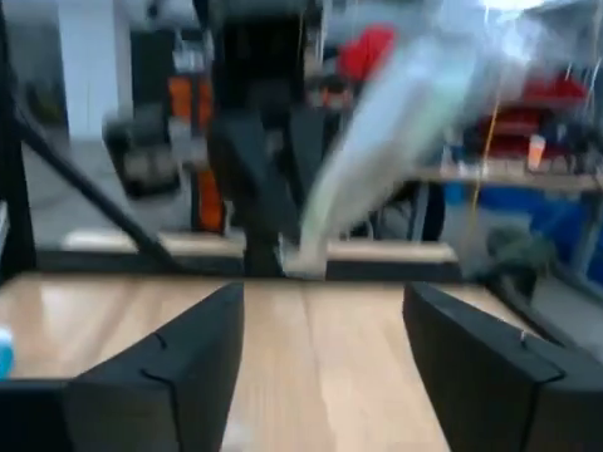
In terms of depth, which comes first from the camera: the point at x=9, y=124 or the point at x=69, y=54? Looking at the point at x=9, y=124 and the point at x=69, y=54, the camera sits closer to the point at x=9, y=124.
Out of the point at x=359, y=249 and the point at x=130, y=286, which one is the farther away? Of the pair the point at x=359, y=249 and the point at x=130, y=286, the one farther out is the point at x=359, y=249.
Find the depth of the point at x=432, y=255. From the viewpoint of this photo, the point at x=432, y=255 is 751 mm away.
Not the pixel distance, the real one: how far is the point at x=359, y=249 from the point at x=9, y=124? The distance separating the point at x=359, y=249 and the point at x=9, y=124 is roughly 578 mm.
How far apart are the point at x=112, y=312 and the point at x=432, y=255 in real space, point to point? Going straight from the point at x=112, y=312 to the point at x=432, y=255 covers 544 mm.
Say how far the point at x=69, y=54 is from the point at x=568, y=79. The actual distance between the point at x=69, y=54 and the point at x=568, y=79 is close to 5371 mm.
